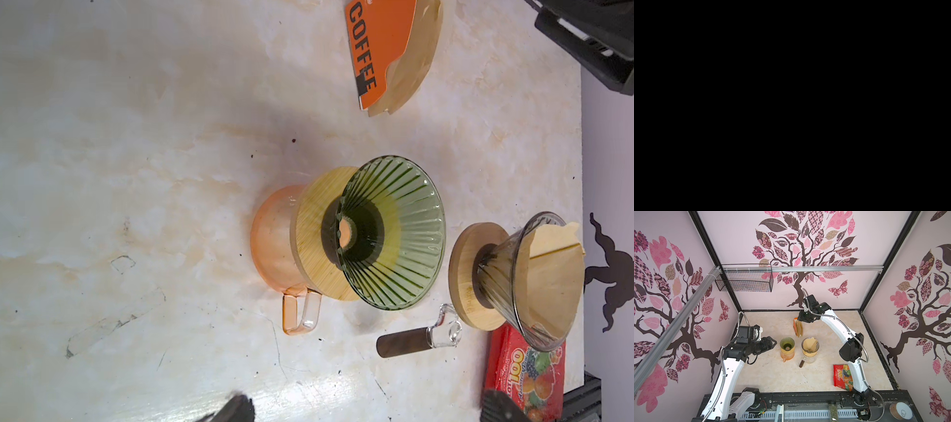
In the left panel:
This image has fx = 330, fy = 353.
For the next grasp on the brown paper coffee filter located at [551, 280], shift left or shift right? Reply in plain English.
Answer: Aligning the TCP with the brown paper coffee filter located at [551, 280] requires a shift to the right.
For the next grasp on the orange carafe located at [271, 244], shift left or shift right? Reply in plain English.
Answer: Aligning the TCP with the orange carafe located at [271, 244] requires a shift to the left.
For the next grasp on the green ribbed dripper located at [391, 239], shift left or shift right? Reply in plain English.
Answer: Aligning the TCP with the green ribbed dripper located at [391, 239] requires a shift to the right.
